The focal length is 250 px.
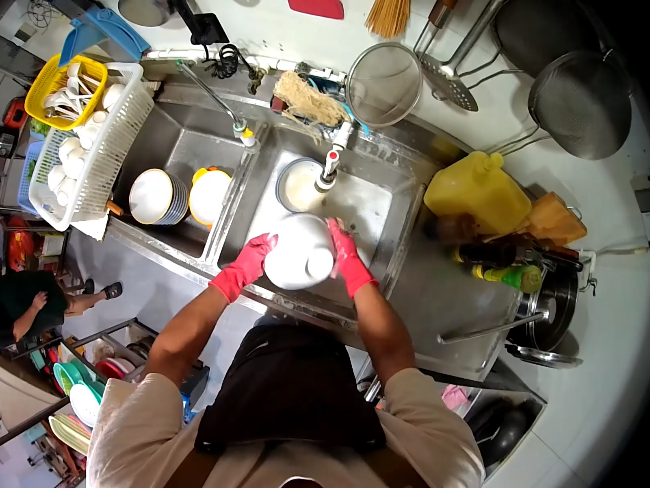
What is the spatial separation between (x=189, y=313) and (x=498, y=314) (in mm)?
921

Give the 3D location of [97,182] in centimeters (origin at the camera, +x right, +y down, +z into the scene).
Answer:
(-68.1, -19.4, 50.3)

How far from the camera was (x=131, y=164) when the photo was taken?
0.67 meters

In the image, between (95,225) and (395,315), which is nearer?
(395,315)

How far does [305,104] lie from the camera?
478 millimetres

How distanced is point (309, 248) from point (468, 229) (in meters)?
0.38

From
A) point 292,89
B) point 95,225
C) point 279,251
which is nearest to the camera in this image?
point 292,89

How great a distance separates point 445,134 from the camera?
58.5 cm

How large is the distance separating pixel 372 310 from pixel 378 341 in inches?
2.68

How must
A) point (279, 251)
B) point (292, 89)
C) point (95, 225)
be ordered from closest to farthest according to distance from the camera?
point (292, 89), point (279, 251), point (95, 225)

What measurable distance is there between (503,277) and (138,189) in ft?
3.88

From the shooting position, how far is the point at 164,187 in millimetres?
699

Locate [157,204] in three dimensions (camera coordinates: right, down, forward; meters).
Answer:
(-0.569, -0.139, 0.708)

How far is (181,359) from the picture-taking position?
336 millimetres

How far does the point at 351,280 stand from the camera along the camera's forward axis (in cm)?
59.2

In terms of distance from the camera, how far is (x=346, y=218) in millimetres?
906

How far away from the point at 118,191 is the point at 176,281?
912mm

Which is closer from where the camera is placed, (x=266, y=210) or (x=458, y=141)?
(x=458, y=141)

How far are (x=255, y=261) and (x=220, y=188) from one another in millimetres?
431

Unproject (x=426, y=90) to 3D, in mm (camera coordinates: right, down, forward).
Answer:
(238, -335, 445)

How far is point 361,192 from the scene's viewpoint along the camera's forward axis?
3.010 feet

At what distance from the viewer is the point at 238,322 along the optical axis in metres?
1.39
